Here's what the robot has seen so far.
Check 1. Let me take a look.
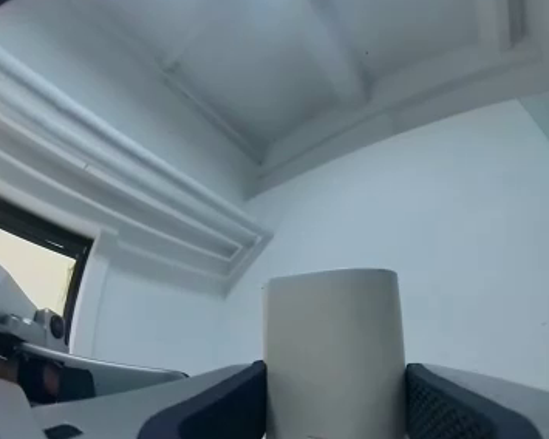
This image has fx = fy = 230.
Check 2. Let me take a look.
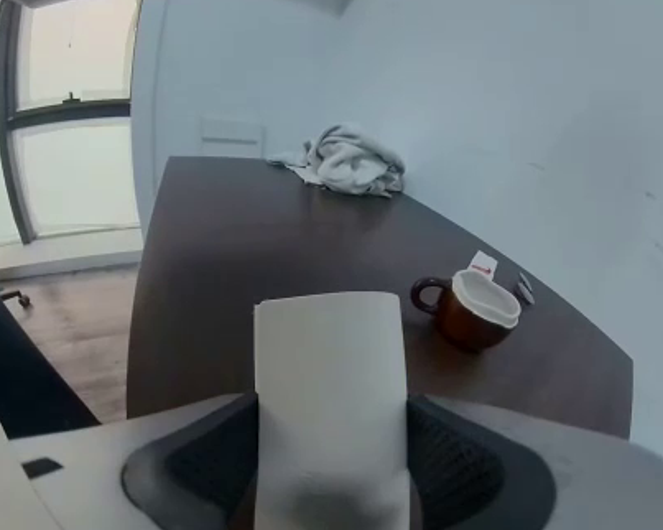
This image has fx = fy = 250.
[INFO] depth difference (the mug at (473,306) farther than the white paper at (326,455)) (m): 0.18
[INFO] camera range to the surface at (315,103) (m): 1.57
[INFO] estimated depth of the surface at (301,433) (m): 0.08
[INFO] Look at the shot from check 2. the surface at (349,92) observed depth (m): 1.26
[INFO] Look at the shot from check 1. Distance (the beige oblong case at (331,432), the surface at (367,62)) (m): 3.05
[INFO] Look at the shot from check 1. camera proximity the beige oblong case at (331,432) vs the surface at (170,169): beige oblong case at (331,432)
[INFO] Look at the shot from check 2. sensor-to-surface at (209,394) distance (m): 0.18
